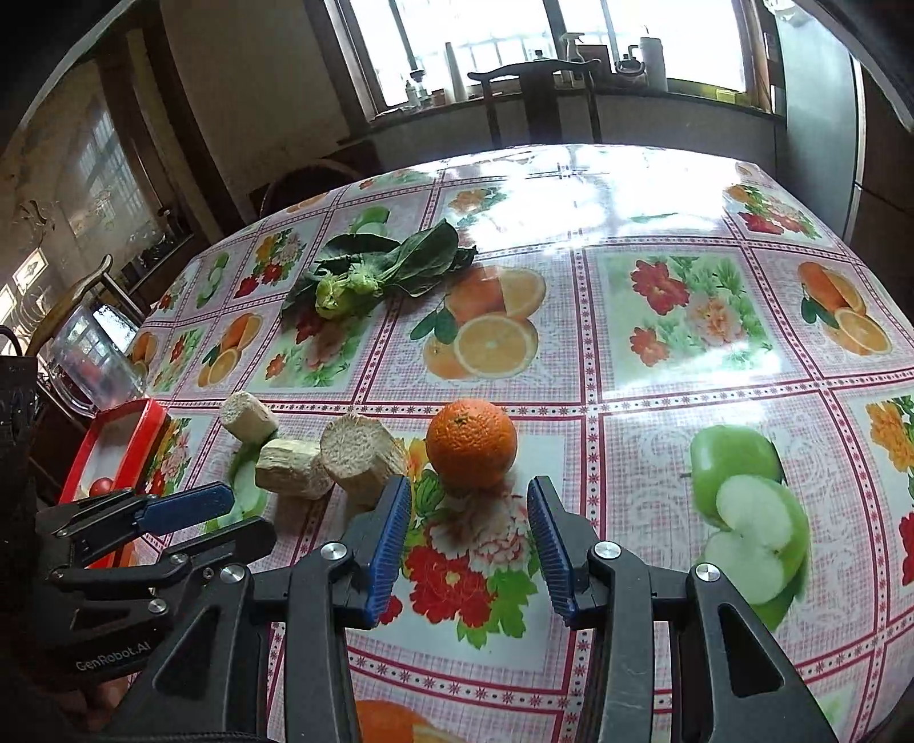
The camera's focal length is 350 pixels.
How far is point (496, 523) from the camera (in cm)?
13.1
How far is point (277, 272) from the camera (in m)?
0.317
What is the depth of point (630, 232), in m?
0.205
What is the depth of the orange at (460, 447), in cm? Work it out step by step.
Physical span ≈ 3.5 cm
Opposite edges: (425, 447), (517, 448)
Apparent span = √((517 - 425)² + (448 - 447)²) = 92 px
Depth = focal length · physical span / apparent span = 350 · 3.5 / 92 = 13.3 cm
